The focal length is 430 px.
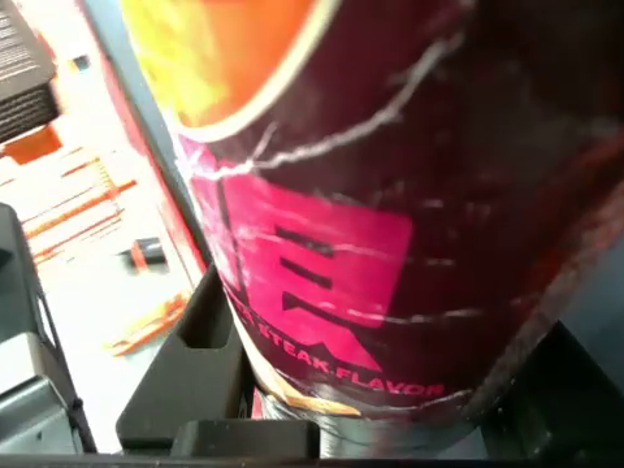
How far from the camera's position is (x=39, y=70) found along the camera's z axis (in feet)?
2.12

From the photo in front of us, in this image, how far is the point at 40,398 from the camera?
393 millimetres

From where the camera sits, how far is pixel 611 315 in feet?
0.95

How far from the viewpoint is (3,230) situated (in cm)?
49.6

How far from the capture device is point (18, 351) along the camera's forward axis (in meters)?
0.41

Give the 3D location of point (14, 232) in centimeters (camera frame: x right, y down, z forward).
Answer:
(-33.8, -0.2, 50.0)

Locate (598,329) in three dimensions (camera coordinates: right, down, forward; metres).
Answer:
(0.196, 0.065, 0.284)

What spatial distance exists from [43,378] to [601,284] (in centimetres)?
47.2

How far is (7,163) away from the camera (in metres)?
0.68

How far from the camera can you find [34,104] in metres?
0.64

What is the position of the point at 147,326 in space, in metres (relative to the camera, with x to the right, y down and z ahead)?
(-0.471, 0.267, 1.250)

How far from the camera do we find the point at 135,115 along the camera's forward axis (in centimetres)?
48.3

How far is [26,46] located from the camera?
2.237 feet
